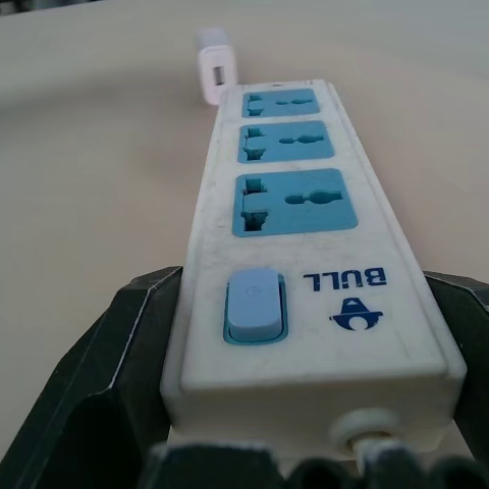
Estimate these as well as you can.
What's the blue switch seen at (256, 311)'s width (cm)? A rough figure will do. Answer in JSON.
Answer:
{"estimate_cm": 1}
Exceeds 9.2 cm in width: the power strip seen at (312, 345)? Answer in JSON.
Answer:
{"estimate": false}
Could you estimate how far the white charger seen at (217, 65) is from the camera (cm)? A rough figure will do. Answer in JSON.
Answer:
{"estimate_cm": 22}
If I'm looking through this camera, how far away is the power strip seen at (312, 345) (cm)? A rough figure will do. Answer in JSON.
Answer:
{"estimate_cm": 7}
